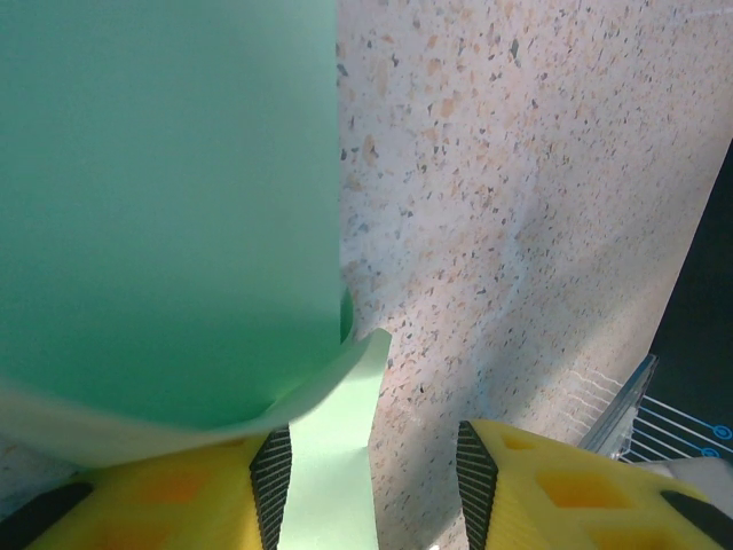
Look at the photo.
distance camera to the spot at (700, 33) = 8.2 in
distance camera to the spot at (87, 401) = 2.4 in
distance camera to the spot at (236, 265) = 2.7 in
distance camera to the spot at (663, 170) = 9.9 in
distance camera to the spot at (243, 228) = 2.7 in
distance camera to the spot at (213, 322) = 2.8 in
